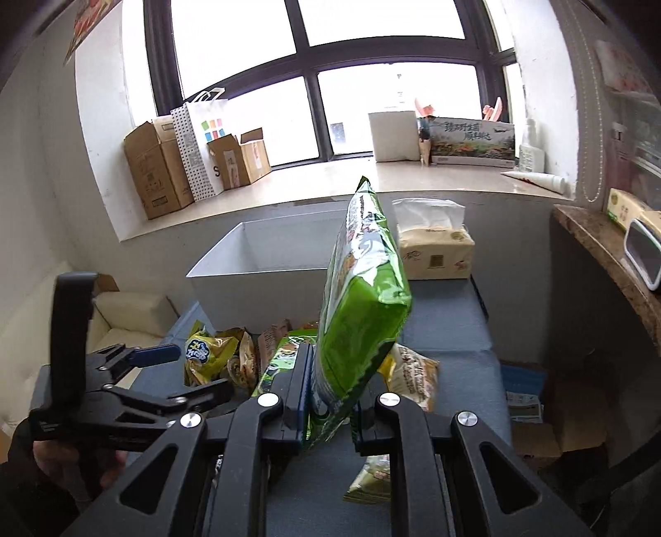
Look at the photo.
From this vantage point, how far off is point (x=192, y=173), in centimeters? 80.9
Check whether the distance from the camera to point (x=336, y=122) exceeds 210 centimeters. no
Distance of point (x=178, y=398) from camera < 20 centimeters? yes
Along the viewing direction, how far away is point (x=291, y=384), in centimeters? 8.6
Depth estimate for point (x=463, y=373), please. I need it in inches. 10.7
